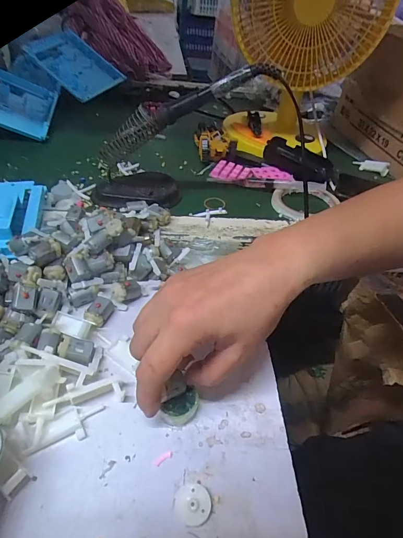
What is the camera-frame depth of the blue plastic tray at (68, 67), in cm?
69.0
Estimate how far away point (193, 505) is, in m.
0.222
